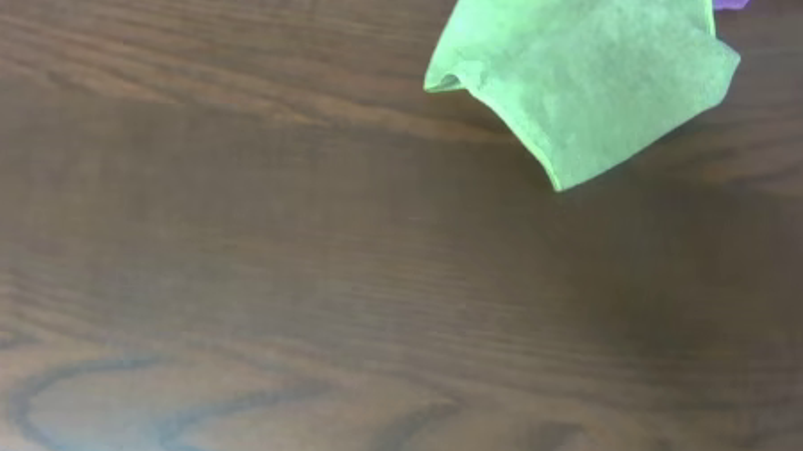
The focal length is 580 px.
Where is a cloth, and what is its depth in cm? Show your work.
Pixel: (595, 63)
Edges: (427, 90), (725, 90)
Size in pixels = 725 - 427 = 298 px
Physical size ~ 19.7 cm
Distance = focal length * physical size / size in pixels = 580 * 19.7 / 298 = 38.3 cm
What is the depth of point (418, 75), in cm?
41.7
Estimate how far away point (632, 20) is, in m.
0.37
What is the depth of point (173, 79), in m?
0.41
